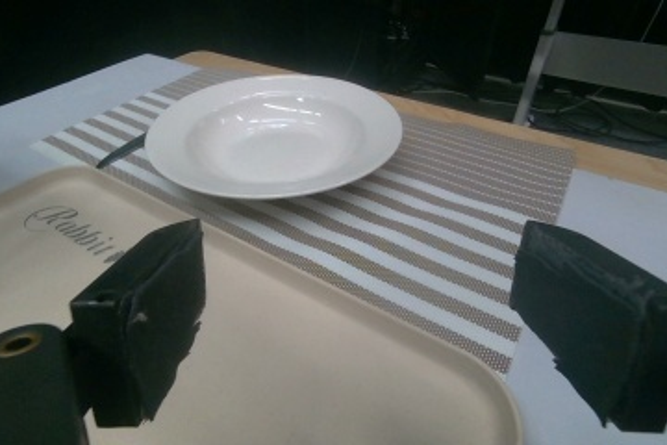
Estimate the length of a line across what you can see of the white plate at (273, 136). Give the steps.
Physical size: about 20.7 cm
Edge pixels: (147, 137), (401, 137)
Apparent size = 401 - 147 = 254 px
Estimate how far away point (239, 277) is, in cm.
25.5
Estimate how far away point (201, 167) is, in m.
0.318
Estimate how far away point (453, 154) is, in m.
0.365
